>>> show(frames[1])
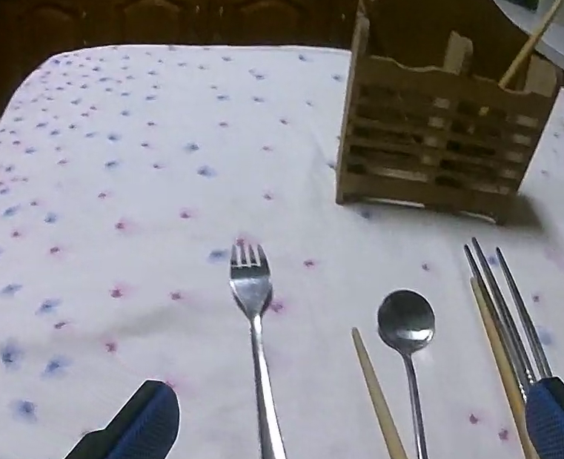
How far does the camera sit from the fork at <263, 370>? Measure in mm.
226 mm.

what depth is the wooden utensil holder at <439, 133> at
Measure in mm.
301 mm.

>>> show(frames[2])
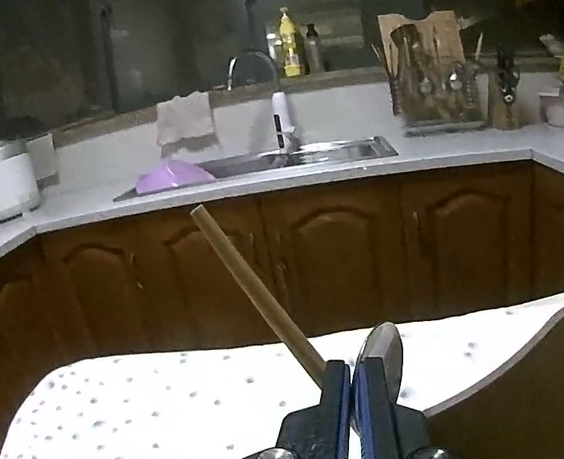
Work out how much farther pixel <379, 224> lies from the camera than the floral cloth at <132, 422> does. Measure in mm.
757 mm.

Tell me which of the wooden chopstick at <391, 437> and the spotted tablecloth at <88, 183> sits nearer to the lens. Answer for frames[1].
The wooden chopstick.

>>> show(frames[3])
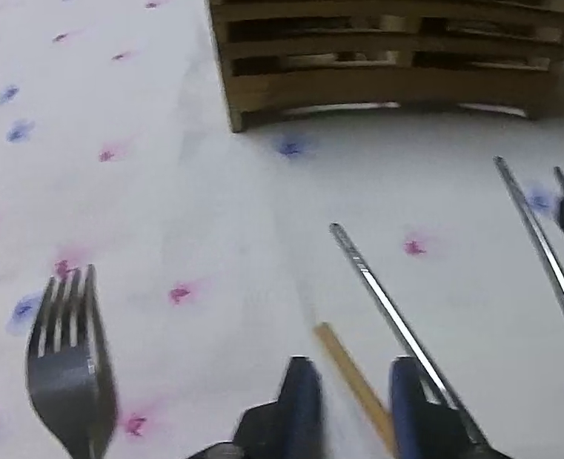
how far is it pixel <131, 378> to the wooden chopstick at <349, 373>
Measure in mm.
64 mm.

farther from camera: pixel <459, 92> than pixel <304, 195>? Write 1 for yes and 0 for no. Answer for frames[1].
0

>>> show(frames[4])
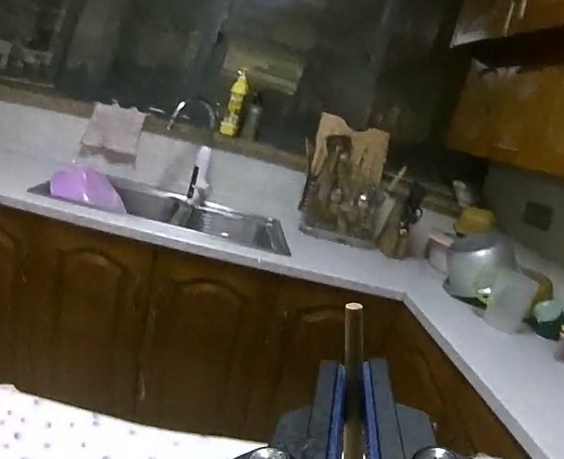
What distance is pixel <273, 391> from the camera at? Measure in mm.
1340 mm.

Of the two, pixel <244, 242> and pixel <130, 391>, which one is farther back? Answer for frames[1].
Pixel <244, 242>.

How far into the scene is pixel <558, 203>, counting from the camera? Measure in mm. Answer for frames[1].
371 mm.

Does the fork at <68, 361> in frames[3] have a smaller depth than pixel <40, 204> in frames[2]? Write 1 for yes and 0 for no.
1

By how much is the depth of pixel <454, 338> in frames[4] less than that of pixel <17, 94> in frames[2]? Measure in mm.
841 mm.

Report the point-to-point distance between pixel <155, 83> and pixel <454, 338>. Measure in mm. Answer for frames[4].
1473 mm.

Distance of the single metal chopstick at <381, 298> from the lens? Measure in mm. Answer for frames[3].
136 mm.

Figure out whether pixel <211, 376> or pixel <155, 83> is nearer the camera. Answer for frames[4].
Pixel <211, 376>.

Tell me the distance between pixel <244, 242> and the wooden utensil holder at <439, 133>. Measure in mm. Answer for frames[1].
153 mm.

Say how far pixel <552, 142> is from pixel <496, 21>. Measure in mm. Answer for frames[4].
553 mm.

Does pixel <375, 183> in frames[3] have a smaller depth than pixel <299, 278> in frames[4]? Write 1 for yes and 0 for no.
1

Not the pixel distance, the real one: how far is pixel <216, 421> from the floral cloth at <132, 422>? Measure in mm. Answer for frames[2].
85 mm.

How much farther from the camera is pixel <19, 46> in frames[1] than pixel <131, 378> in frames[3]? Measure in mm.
1080 mm.

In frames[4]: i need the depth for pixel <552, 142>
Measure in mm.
1150 mm.

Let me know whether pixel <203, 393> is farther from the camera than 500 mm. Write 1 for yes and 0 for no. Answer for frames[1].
0

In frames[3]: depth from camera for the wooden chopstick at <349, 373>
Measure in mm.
124 mm.

